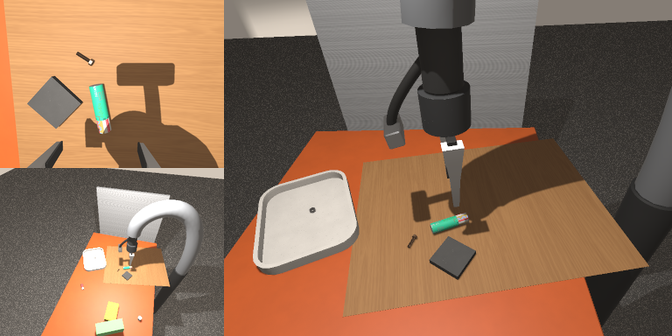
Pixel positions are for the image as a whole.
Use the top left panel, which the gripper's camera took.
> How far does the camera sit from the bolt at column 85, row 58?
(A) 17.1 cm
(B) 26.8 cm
(A) 17.1 cm
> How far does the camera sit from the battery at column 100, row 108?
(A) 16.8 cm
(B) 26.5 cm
(A) 16.8 cm
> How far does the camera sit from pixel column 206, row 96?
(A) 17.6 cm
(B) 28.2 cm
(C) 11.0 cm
(A) 17.6 cm
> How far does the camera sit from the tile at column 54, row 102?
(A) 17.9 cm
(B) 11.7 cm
(A) 17.9 cm
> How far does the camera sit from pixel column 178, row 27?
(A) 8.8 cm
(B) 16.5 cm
(B) 16.5 cm
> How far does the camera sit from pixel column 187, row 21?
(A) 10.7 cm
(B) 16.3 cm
(B) 16.3 cm
